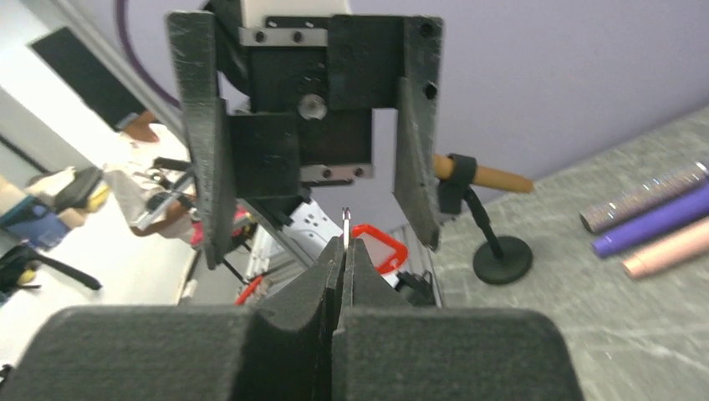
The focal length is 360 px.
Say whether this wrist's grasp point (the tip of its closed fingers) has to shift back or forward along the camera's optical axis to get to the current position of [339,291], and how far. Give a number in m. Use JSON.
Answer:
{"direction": "back", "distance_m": 0.059}

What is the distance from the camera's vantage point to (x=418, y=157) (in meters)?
0.172

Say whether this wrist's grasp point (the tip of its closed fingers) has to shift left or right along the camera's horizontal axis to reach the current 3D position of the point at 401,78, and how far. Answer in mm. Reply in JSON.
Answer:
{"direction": "right", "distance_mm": 27}

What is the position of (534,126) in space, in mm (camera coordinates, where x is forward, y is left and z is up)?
(755, -363, 151)

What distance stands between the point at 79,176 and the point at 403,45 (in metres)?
3.271

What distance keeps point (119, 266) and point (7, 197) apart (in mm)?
757

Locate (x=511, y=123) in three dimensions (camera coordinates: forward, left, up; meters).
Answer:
(0.748, -0.311, 0.156)

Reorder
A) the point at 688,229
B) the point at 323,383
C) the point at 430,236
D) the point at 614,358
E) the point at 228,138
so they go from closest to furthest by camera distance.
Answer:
the point at 323,383 < the point at 430,236 < the point at 228,138 < the point at 614,358 < the point at 688,229

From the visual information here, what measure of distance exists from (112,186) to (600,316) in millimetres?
1582

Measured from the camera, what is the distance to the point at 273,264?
109.3 cm

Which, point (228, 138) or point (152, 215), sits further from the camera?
point (152, 215)

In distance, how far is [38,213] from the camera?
90.23 inches

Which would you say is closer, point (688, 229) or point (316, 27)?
point (316, 27)

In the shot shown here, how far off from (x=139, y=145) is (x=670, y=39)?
1684 mm

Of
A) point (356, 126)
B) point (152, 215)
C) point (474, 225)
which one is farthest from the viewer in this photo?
point (152, 215)

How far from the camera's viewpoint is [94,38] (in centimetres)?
59.1

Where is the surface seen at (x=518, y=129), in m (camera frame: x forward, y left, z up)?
(0.757, -0.330, 0.144)

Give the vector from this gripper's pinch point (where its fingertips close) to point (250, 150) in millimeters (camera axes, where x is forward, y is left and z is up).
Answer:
(55, 57, 46)

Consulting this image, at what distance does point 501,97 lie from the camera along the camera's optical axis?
0.715 meters

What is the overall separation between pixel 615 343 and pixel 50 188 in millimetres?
3209

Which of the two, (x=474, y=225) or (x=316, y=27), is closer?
(x=316, y=27)

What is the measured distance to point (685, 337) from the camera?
466mm

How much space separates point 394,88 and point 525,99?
614 mm

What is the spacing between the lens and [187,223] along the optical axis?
1493 mm

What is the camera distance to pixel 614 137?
2.546 ft

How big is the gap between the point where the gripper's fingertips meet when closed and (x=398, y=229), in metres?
0.768

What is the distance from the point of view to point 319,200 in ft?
2.782
